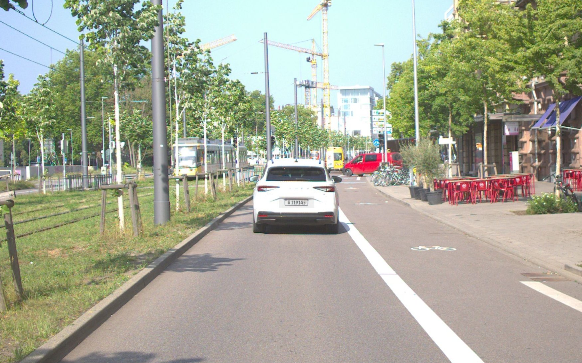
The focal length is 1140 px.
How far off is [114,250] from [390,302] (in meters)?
7.68

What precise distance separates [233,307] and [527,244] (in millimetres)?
9673

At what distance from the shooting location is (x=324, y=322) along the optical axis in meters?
10.8

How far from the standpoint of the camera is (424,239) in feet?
72.7

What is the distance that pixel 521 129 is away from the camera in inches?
2277

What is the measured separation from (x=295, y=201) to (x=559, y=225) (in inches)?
222

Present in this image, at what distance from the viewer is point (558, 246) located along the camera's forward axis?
19.2m

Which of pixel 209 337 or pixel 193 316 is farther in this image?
pixel 193 316

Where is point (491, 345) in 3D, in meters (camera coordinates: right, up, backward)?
(1.69, -1.38, -9.63)

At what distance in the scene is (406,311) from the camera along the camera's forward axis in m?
11.9

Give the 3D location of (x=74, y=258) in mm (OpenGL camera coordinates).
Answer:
(-3339, -1185, -17610)

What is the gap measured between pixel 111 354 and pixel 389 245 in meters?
12.2

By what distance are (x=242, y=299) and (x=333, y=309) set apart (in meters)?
1.25

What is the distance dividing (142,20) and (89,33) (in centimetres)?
101

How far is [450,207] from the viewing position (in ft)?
111

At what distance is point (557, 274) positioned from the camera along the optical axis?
1589 centimetres

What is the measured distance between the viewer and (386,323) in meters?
10.9

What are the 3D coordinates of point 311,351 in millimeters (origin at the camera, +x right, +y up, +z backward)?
(169, -1362, -9209)

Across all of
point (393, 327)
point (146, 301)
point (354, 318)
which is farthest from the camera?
point (146, 301)

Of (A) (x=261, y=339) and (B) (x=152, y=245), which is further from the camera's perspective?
(B) (x=152, y=245)

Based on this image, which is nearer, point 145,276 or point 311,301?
point 311,301

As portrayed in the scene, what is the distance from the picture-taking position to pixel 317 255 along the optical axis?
60.3ft

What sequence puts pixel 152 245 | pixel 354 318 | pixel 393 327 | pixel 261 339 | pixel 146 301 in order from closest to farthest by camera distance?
1. pixel 261 339
2. pixel 393 327
3. pixel 354 318
4. pixel 146 301
5. pixel 152 245
